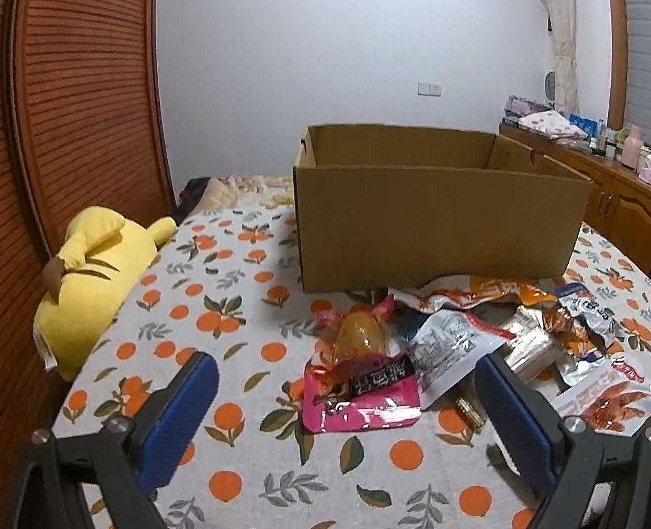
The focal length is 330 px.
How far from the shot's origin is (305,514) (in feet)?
0.456

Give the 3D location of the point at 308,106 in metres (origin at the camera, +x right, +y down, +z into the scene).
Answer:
(-0.122, -1.043, 1.971)

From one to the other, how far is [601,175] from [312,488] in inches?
68.95

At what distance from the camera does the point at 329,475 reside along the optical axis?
6.32 inches

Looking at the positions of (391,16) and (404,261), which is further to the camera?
(391,16)

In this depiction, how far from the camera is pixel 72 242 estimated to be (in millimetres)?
469

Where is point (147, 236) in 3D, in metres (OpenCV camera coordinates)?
(-0.417, -0.066, 0.675)

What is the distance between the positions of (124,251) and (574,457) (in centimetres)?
69.3

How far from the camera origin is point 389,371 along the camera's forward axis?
0.209 meters

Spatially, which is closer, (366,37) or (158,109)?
(158,109)

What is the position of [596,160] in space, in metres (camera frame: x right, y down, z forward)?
(1.391, -0.545, 1.172)

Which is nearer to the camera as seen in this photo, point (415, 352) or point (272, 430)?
point (272, 430)

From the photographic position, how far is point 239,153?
2113mm

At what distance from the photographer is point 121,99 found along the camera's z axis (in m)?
0.815

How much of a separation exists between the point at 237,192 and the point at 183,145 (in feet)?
3.771

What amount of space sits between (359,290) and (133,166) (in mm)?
1023

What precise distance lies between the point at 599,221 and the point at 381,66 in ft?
5.331

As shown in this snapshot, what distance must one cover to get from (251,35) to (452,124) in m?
1.524

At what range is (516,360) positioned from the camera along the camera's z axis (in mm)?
192

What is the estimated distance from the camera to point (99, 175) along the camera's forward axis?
2.487ft

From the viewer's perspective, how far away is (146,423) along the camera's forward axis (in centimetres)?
6.9

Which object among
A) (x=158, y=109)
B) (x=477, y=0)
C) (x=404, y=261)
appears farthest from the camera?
(x=477, y=0)

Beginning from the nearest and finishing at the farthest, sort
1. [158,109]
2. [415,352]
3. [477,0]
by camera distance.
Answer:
1. [415,352]
2. [158,109]
3. [477,0]
